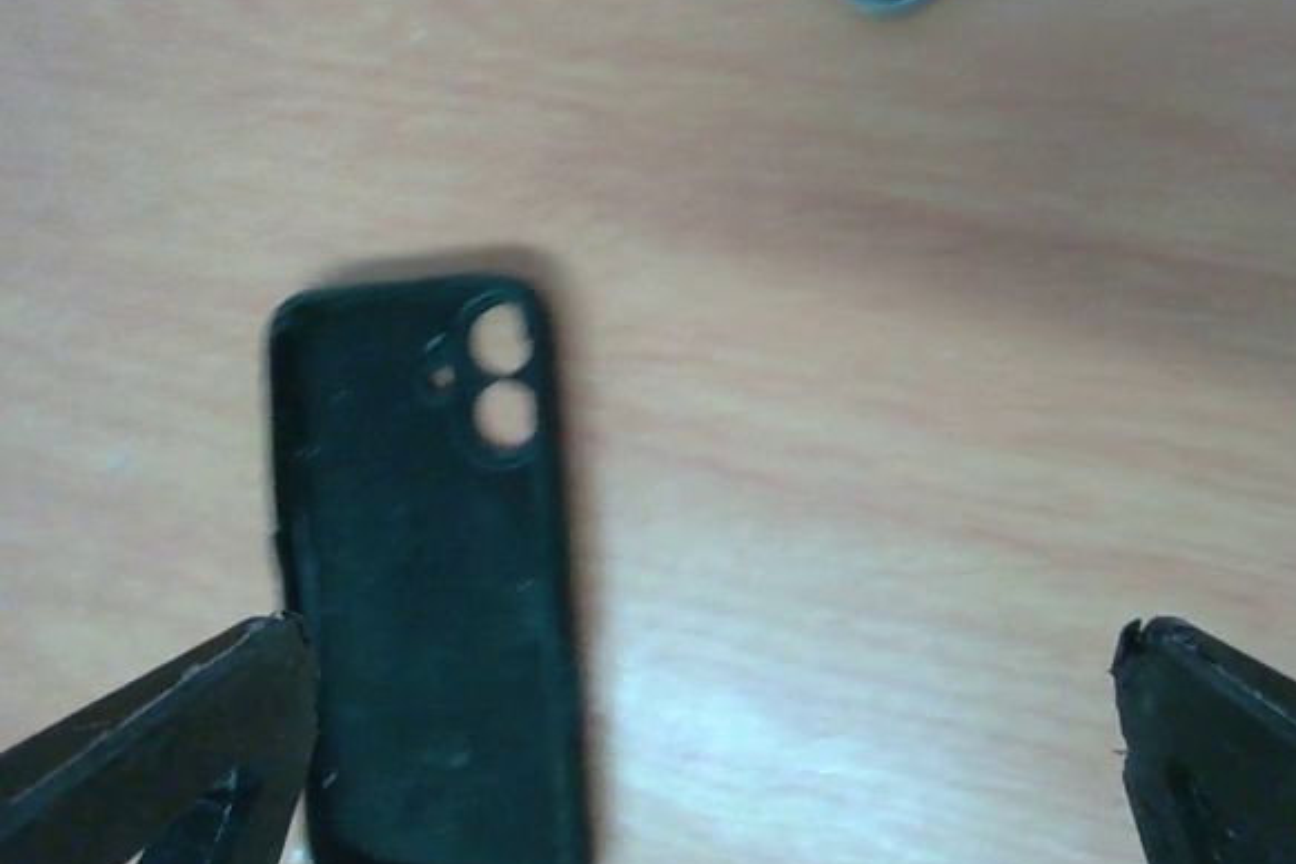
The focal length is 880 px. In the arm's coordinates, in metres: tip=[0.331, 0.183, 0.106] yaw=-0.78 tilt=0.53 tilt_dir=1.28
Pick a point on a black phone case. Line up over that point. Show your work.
Black phone case: pixel (426, 586)
Going straight down, the gripper lands at: (832, 516)
Offset right in the picture ≈ -0.098 m
Offset up in the picture ≈ -0.021 m
Picture right, in the arm's axes = (cos(yaw), sin(yaw)) = (cos(-0.78), sin(-0.78)) = (0.711, -0.703)
Picture up, in the arm's axes = (-sin(yaw), cos(yaw)) = (0.703, 0.711)
Move = offset right · picture right + offset up · picture up = -0.098 · (0.711, -0.703) + (-0.021) · (0.703, 0.711) = (-0.084, 0.054) m
New position = tip + move = (0.331, 0.183) + (-0.084, 0.054) = (0.247, 0.237) m
Length of the move = √((-0.084)² + 0.054²) = 0.100 m
Already lined up (within 0.02 m)? 0.100 ≥ 0.02, so no
